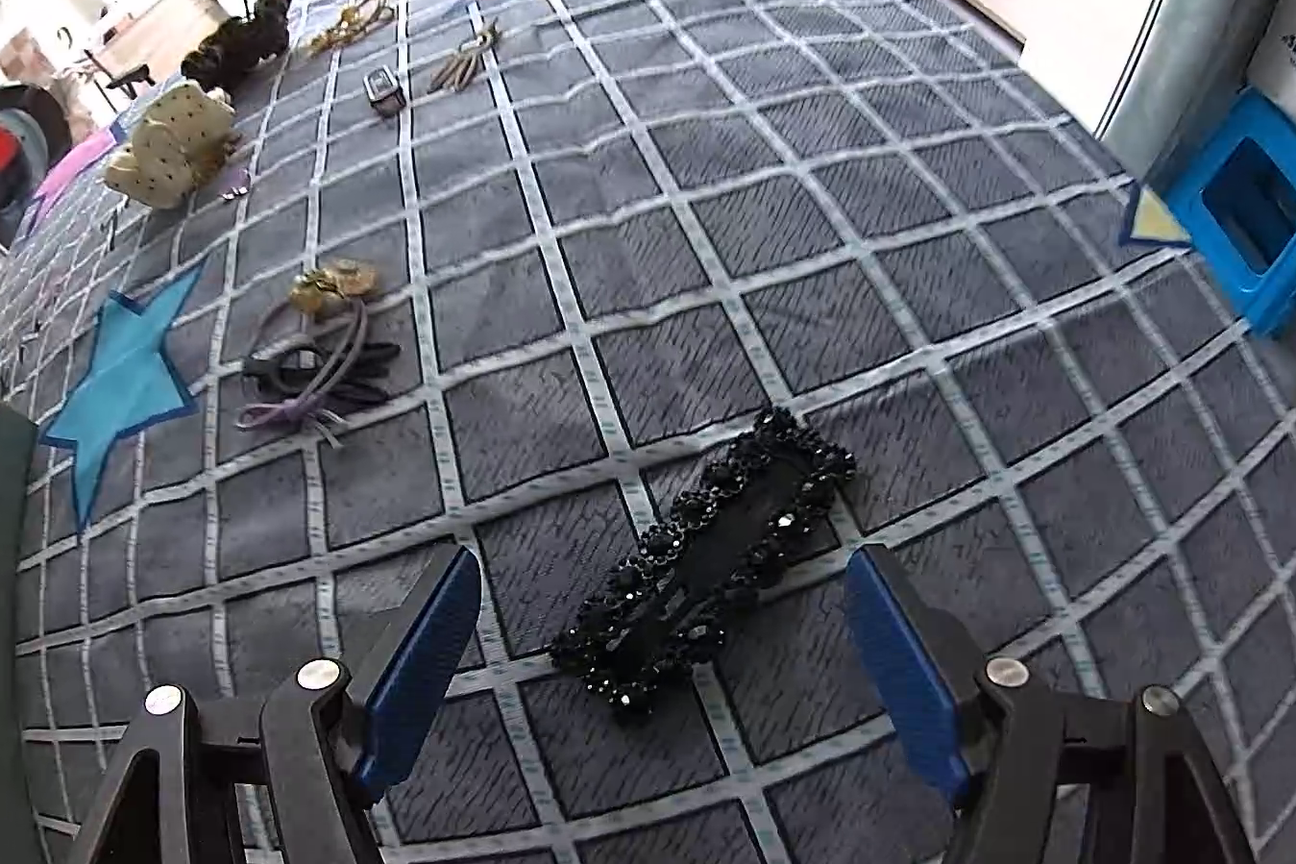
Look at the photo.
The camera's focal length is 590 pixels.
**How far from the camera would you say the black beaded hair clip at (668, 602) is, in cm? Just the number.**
12.0

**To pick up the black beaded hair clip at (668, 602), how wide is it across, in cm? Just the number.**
2.7

